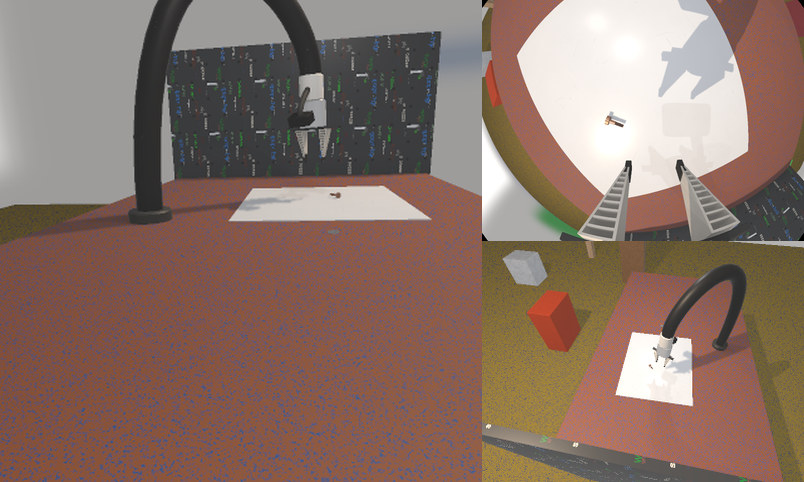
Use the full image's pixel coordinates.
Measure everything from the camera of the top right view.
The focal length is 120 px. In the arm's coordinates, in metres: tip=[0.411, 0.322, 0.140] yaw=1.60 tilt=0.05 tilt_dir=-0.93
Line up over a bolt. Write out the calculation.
Bolt: pixel (613, 122)
Going straight down, the gripper lands at: (652, 126)
Offset right in the picture ≈ -0.061 m
Offset up in the picture ≈ 0.010 m
Picture right, in the arm's axes = (cos(yaw), sin(yaw)) = (cos(1.60), sin(1.60)) = (-0.029, 1.000)
Picture up, in the arm's axes = (-sin(yaw), cos(yaw)) = (-1.000, -0.029)
Move = offset right × picture right + offset up × picture up = -0.061 × (-0.029, 1.000) + 0.010 × (-1.000, -0.029) = (-0.008, -0.061) m
Goal = tip + move = (0.411, 0.322) + (-0.008, -0.061) = (0.403, 0.261) m
Distance to move = √((-0.008)² + (-0.061)²) = 0.062 m
Lined up to begin with (within 0.02 m)? 0.062 ≥ 0.02, so no
